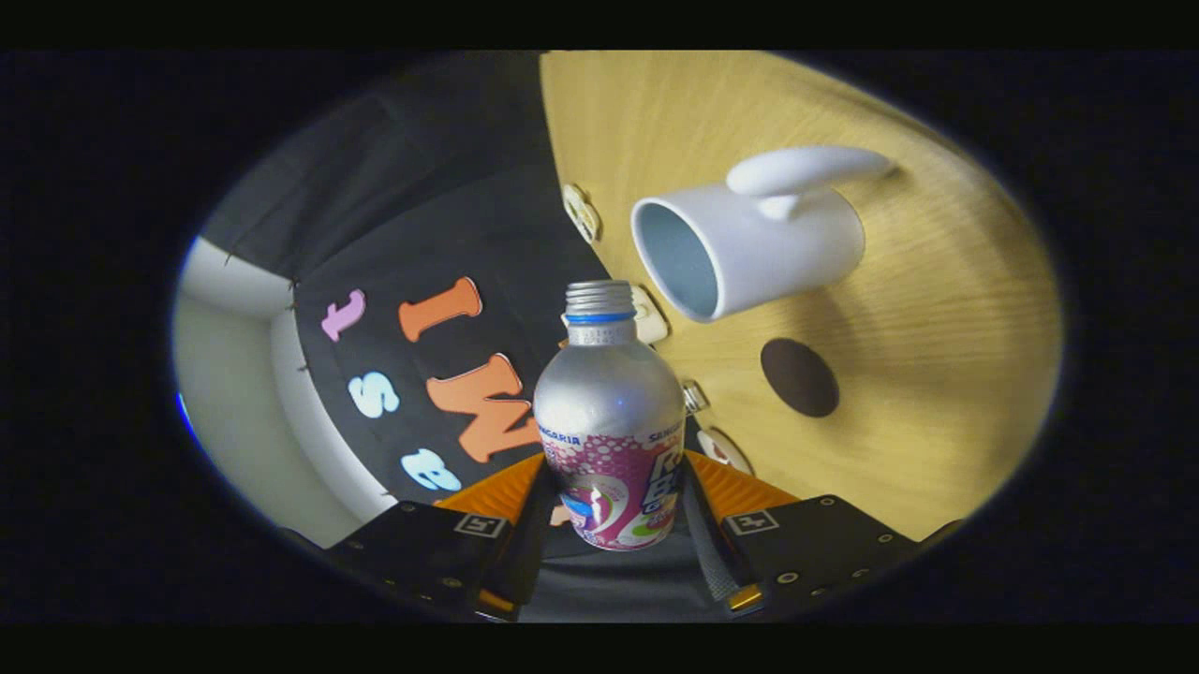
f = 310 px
The width across the bottle works out to 6cm.
